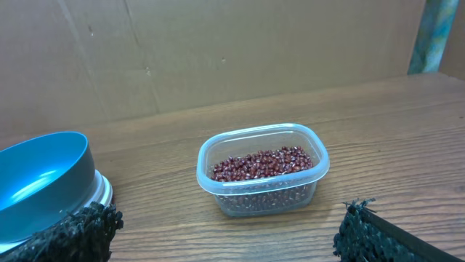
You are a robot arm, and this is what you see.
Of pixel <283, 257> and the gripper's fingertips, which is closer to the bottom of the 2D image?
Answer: pixel <283, 257>
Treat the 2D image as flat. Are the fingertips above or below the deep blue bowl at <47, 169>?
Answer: below
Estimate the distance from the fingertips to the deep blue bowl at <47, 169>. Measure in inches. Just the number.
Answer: 15.9
